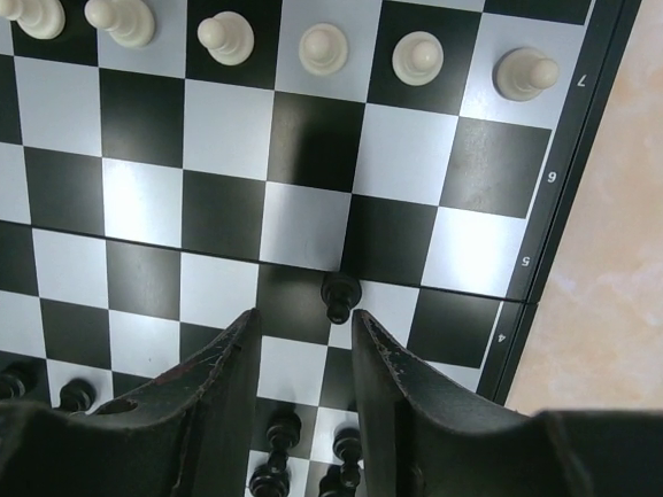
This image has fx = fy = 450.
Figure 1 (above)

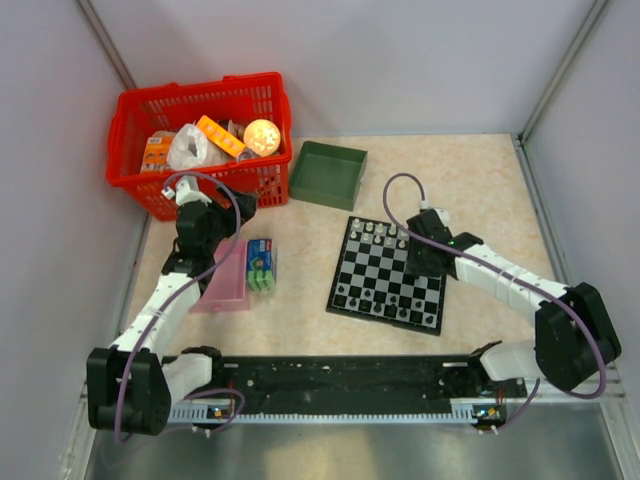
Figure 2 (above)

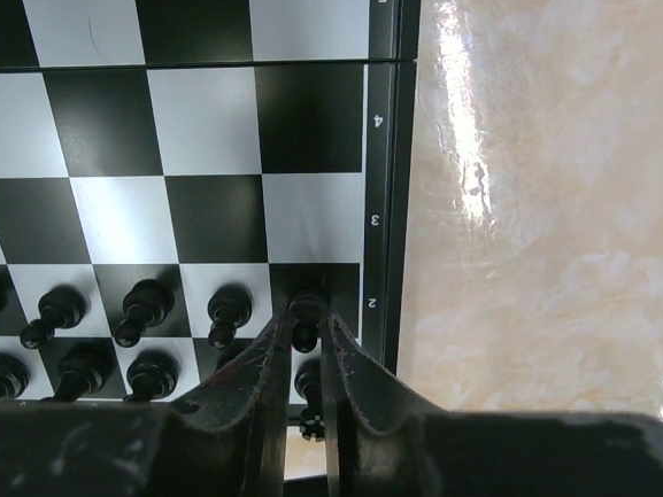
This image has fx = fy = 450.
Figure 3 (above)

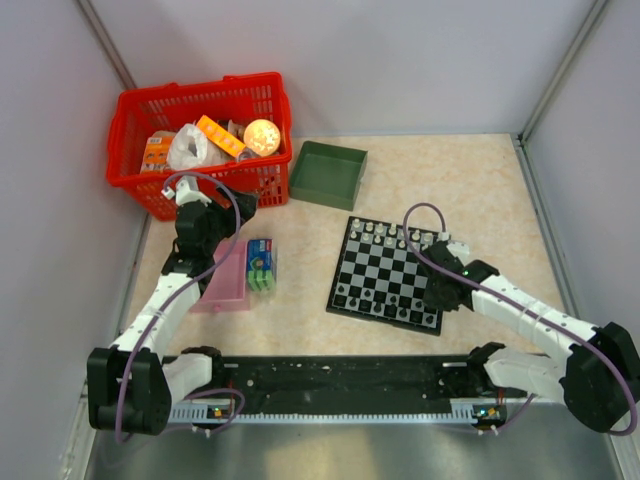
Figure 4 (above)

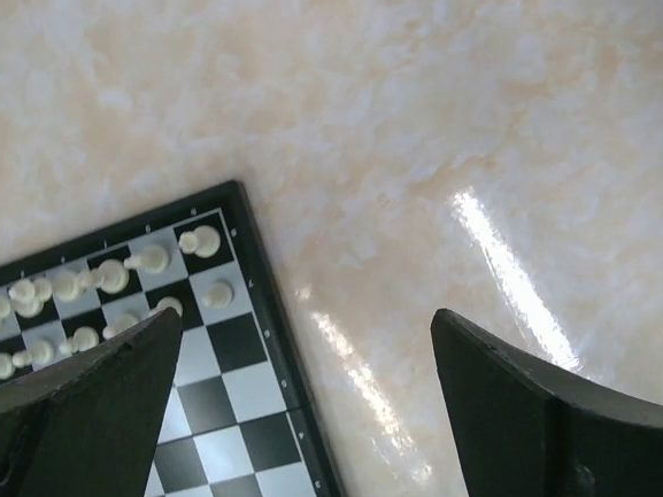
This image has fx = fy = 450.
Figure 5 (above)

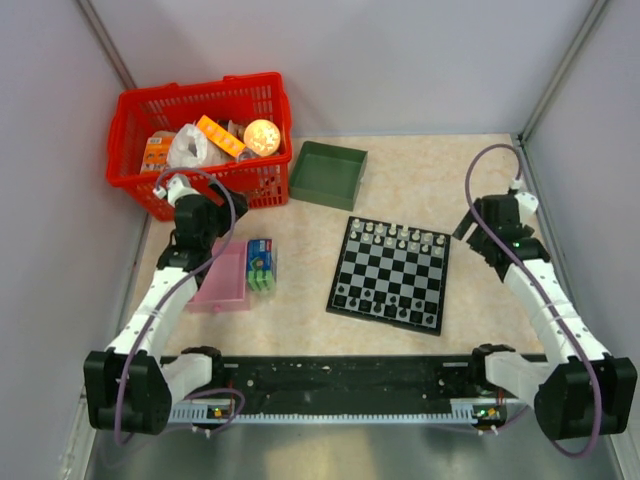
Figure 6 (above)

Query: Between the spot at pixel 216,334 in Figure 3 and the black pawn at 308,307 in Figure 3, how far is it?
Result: Looks like 1.3 in.
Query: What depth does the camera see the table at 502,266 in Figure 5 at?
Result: Roughly 10.3 in from the viewpoint.
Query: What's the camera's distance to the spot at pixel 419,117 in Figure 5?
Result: Roughly 10.4 in.
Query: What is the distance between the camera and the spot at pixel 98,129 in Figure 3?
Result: 5.4 in or so.
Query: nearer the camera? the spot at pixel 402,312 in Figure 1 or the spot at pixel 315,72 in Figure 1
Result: The spot at pixel 315,72 in Figure 1 is nearer the lens.
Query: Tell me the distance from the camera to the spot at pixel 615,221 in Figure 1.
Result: 7.0 in from the camera.
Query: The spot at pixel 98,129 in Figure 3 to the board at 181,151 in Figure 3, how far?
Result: It's about 1.0 in.
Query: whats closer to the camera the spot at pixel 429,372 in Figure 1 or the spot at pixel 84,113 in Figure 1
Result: The nearer one is the spot at pixel 429,372 in Figure 1.
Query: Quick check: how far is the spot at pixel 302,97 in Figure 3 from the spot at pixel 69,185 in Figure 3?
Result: The distance is about 3.2 in.
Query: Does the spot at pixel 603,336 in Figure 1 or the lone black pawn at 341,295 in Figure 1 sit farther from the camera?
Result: The spot at pixel 603,336 in Figure 1.
